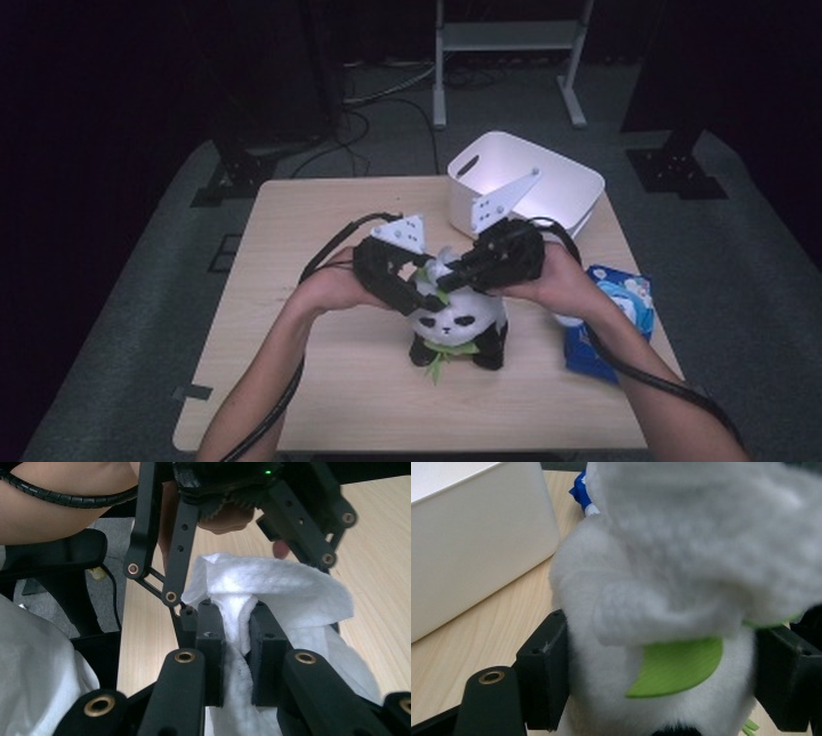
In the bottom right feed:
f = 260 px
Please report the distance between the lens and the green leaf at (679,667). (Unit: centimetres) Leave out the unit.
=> 7
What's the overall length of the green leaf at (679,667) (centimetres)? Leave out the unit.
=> 2
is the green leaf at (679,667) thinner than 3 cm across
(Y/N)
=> Y
